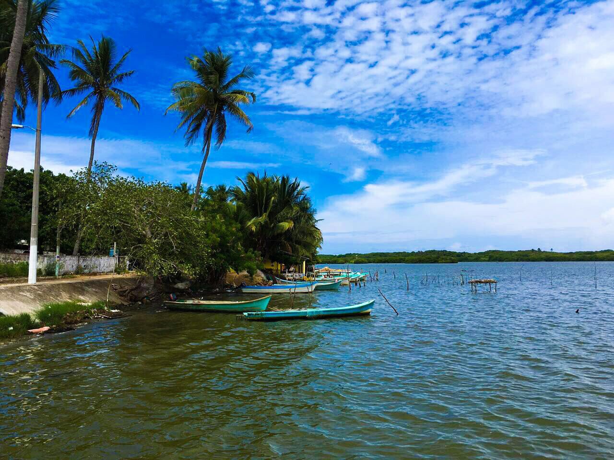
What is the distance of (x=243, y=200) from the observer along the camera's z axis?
39.8 metres

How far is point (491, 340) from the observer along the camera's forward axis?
546 inches

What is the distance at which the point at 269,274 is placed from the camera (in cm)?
3909

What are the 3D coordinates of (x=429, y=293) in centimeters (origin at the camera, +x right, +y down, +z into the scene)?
(1206, 630, 3534)

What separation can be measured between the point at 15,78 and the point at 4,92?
842 millimetres

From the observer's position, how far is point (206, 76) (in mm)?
28875

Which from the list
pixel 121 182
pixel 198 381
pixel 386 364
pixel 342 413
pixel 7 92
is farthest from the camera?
pixel 121 182

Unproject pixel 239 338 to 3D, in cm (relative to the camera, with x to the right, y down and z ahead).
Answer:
(-268, 429, 1419)

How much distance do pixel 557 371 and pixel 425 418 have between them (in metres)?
5.43

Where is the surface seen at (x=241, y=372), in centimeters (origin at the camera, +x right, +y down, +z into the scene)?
(-181, 392, 991)

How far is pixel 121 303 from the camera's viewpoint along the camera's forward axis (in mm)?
21047

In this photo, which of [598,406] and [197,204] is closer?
[598,406]

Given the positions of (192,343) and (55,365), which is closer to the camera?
(55,365)

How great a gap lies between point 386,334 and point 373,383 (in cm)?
636

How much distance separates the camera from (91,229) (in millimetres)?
20719

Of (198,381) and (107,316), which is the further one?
(107,316)

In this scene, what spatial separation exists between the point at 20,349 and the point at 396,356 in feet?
39.9

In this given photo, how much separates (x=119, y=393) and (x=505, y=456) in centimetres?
775

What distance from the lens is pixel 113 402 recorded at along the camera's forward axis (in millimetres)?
7645

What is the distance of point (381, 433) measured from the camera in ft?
21.1

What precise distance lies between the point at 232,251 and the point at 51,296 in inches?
547

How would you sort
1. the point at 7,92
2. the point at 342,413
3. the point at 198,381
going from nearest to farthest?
the point at 342,413, the point at 198,381, the point at 7,92

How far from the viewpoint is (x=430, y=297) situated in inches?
1244
